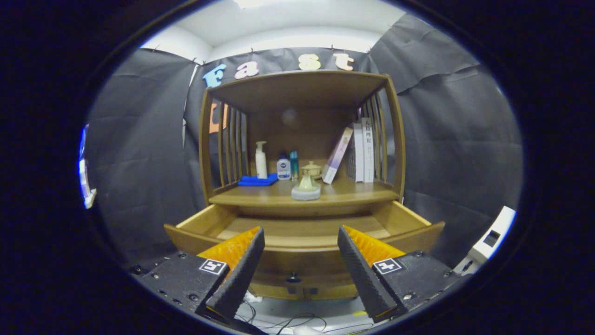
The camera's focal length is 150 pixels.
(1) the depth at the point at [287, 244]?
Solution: 12.8 in.
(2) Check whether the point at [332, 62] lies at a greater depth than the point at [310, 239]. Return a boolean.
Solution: True
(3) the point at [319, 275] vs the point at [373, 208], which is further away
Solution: The point at [373, 208].
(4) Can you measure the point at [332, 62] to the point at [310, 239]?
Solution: 59.0 in.
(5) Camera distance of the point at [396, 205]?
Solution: 12.1 in.
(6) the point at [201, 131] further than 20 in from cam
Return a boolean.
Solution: False
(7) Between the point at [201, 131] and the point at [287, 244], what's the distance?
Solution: 16.0 in.
